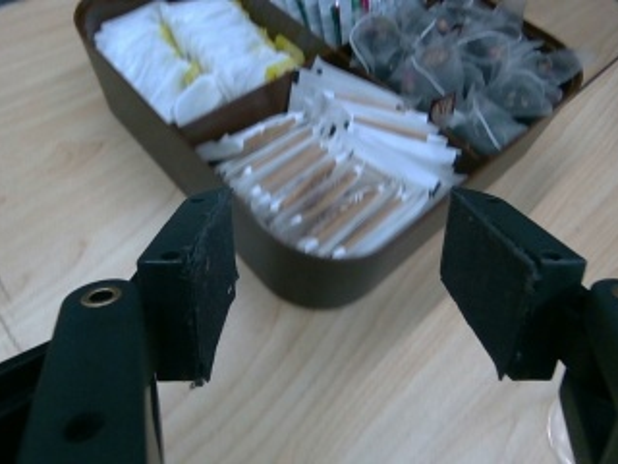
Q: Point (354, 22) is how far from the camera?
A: 11.3 in
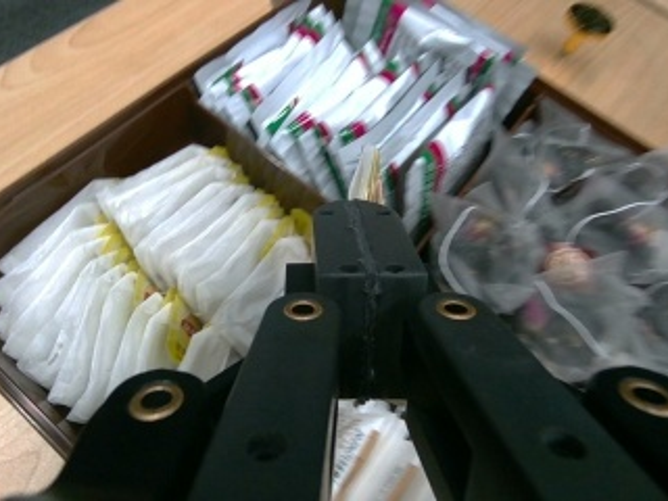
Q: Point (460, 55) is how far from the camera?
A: 8.6 in
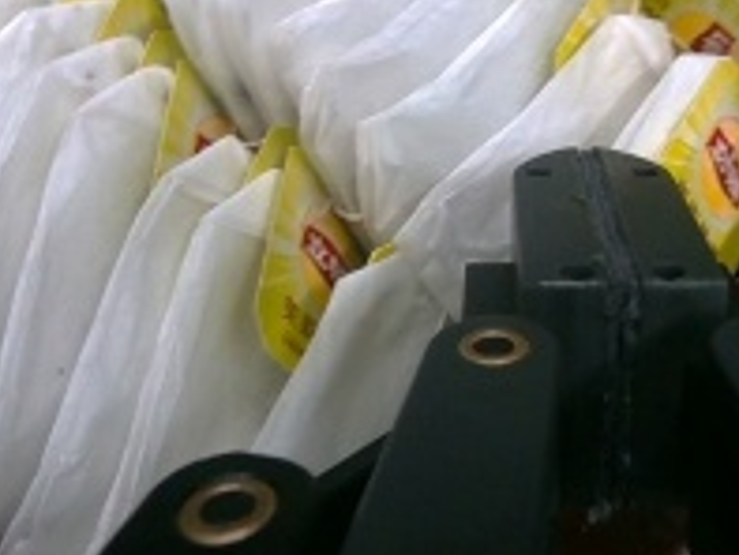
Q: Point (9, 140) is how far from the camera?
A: 4.0 in
